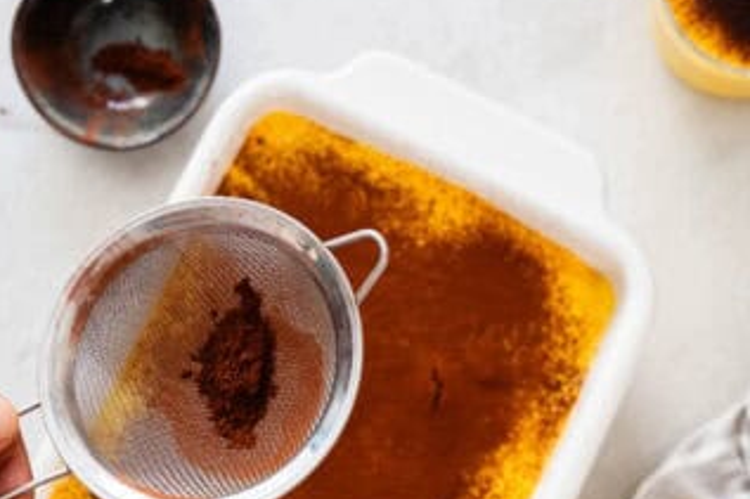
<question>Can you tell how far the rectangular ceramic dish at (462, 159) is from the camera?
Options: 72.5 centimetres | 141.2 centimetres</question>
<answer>72.5 centimetres</answer>
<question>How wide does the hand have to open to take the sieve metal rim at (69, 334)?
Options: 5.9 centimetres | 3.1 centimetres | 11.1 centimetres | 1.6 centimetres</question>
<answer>11.1 centimetres</answer>
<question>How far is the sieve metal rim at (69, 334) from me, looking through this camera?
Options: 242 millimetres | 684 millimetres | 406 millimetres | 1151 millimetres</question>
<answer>684 millimetres</answer>
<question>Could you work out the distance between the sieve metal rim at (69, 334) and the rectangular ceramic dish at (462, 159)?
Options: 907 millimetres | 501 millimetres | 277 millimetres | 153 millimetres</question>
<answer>153 millimetres</answer>
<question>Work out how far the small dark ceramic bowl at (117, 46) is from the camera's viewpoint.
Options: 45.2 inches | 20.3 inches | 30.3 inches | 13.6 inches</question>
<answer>30.3 inches</answer>
